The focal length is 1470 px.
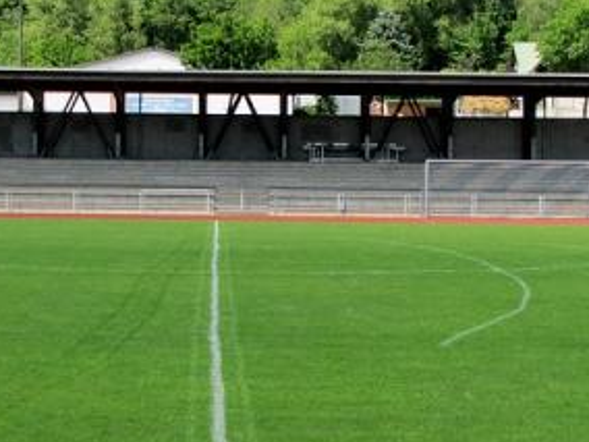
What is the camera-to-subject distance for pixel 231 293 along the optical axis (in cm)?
2532

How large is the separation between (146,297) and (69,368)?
288 inches

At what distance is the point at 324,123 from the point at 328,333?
156ft

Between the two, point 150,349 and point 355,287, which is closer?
point 150,349

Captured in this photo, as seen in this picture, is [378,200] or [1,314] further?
[378,200]

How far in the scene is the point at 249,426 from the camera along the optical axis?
14.1 meters

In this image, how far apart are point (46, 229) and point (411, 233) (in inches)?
423

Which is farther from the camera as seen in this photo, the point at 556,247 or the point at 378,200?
the point at 378,200

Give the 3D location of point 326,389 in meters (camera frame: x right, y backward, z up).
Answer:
(0.35, -16.11, -1.84)

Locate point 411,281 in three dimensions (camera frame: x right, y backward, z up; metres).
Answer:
(2.23, -28.03, -1.15)

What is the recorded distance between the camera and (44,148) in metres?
66.9

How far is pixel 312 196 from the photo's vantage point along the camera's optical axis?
5514 cm

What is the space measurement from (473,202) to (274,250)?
69.1 ft

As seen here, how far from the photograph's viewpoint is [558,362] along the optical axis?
18369 millimetres

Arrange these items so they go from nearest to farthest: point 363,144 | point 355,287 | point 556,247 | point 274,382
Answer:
point 274,382
point 355,287
point 556,247
point 363,144

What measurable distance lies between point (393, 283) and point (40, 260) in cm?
818

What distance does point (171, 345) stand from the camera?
19.1 metres

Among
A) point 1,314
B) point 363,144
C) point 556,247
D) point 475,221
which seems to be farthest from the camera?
point 363,144

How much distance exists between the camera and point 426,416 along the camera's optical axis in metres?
14.7

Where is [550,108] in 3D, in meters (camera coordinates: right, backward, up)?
(13.84, -79.45, 6.06)

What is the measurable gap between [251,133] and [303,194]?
1316 centimetres

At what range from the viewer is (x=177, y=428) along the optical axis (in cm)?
1390

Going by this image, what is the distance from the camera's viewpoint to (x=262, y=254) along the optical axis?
3404 centimetres
